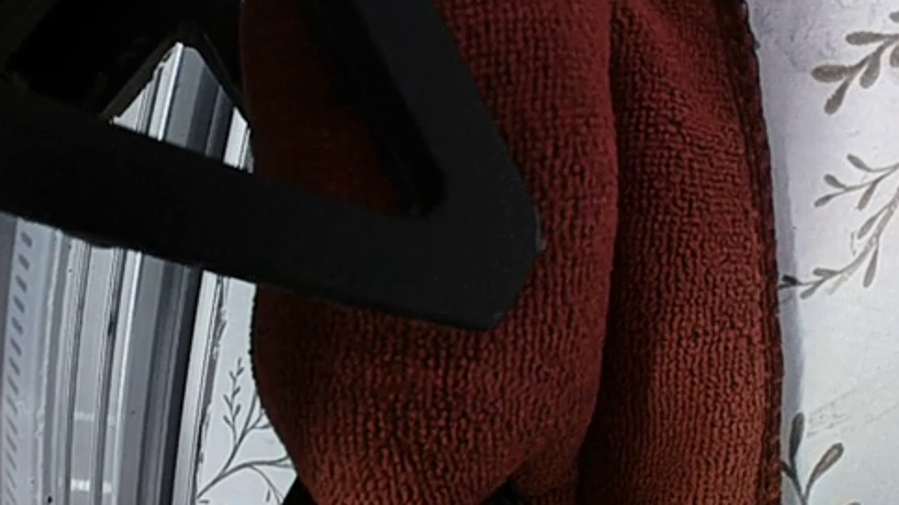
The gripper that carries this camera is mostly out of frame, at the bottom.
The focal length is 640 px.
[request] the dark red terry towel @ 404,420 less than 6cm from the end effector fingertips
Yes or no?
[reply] Yes.
